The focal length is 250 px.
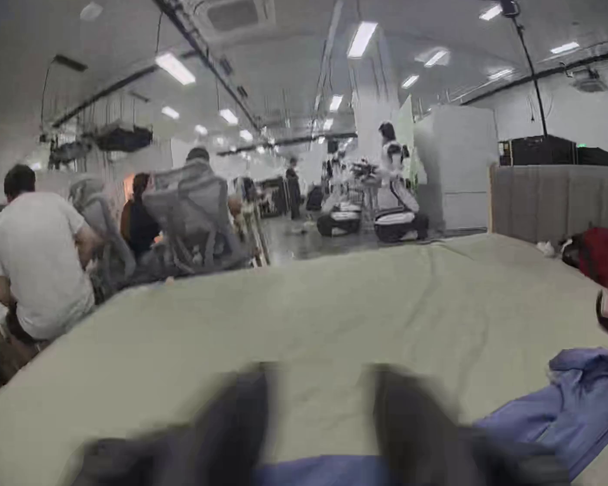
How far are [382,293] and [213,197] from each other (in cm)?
100.7

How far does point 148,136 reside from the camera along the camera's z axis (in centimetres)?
590.4

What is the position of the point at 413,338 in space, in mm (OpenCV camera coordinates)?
(209, 182, 416)

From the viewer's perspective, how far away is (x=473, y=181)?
2745 millimetres

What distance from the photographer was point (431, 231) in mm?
3235

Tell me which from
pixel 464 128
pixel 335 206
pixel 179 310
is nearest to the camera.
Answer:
pixel 179 310

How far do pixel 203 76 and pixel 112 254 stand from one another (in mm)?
6448

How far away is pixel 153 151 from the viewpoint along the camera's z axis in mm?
6059

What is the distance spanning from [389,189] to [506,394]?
123.34 inches

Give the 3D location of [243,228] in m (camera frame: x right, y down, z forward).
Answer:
(-0.439, -0.106, 1.750)

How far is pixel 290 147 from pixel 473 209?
600.6 centimetres

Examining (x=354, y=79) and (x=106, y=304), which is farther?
(x=354, y=79)

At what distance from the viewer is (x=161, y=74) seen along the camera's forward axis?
4.905 meters

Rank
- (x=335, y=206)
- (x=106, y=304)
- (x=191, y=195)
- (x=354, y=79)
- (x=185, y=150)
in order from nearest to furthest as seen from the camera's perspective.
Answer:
(x=106, y=304), (x=191, y=195), (x=335, y=206), (x=354, y=79), (x=185, y=150)

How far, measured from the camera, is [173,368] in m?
0.423

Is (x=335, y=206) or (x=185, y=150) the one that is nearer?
(x=335, y=206)

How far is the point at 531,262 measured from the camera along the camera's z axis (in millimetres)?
613

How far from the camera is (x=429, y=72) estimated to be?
5.918 m

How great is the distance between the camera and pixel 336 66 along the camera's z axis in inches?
238.70

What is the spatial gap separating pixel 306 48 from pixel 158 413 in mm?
7540

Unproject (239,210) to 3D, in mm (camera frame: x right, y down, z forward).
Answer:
(-436, -226, 1636)

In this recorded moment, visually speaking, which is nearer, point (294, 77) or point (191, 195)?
point (191, 195)

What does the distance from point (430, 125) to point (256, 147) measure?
5923mm
